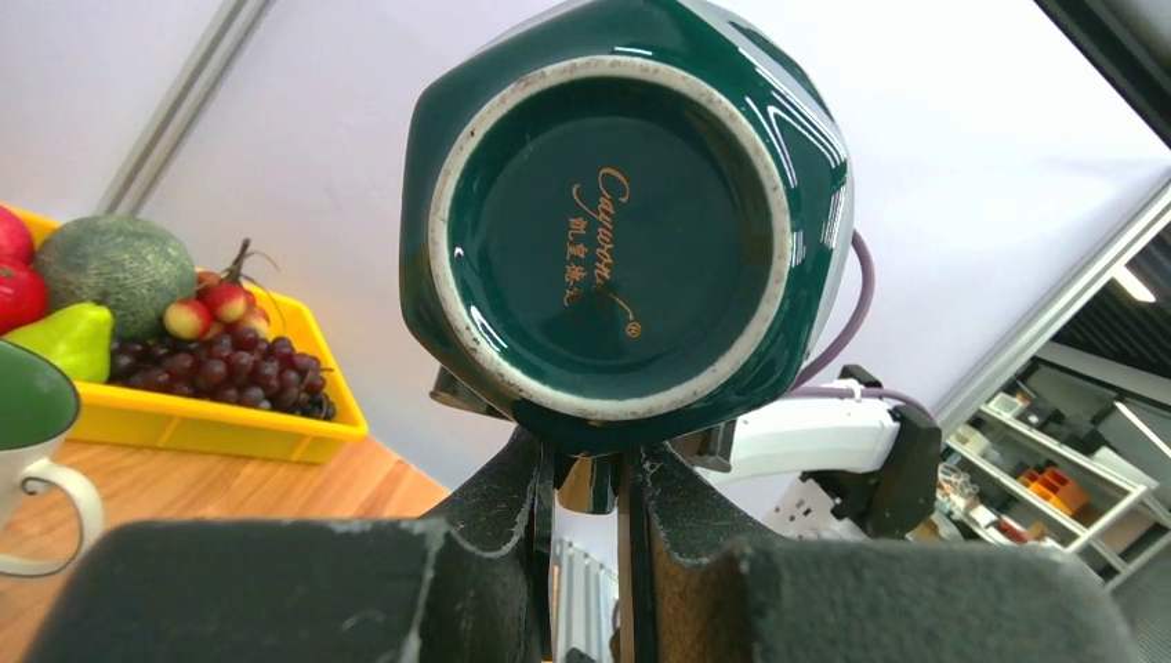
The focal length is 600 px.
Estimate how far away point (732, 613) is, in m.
0.039
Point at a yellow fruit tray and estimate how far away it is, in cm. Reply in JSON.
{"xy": [131, 417], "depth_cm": 47.5}
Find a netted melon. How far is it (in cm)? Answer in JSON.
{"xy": [111, 261], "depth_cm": 51.2}
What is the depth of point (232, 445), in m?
0.555
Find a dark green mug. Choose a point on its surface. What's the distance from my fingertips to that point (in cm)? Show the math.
Where the fingertips would meet: pixel (590, 407), depth ≈ 14.9 cm
Dark green mug: pixel (627, 189), depth ≈ 7.9 cm
Forward = object depth - fingertip depth = 7.9 - 14.9 = -7.0 cm
Right of the fingertips ≈ 0.6 cm
Down from the fingertips ≈ -3.7 cm
Distance = sqrt(forward^2 + right^2 + down^2) = sqrt((-7.0)^2 + 0.6^2 + (-3.7)^2) = 7.9 cm
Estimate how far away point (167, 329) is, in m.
0.544
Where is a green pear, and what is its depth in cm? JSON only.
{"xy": [66, 337], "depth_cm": 44.9}
